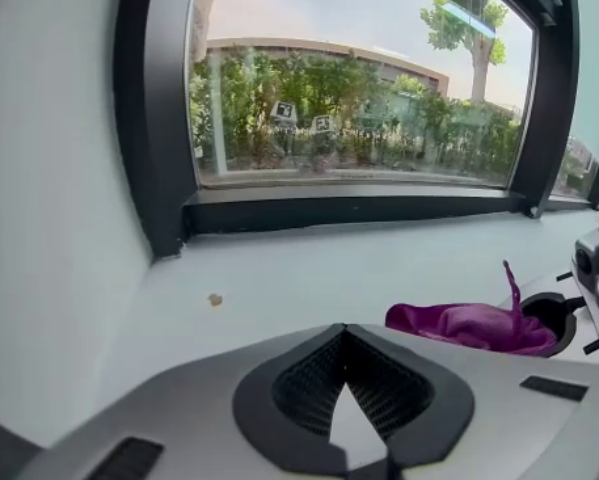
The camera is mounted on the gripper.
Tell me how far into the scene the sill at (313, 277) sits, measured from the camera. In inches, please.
About 9.2 in from the camera.

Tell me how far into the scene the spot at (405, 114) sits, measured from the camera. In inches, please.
About 12.5 in from the camera.

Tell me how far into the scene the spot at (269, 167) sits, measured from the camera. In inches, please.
About 14.2 in from the camera.

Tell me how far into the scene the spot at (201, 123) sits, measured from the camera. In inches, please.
About 12.0 in from the camera.

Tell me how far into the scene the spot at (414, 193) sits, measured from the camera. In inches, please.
About 12.6 in from the camera.

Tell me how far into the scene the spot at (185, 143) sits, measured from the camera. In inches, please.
About 10.8 in from the camera.

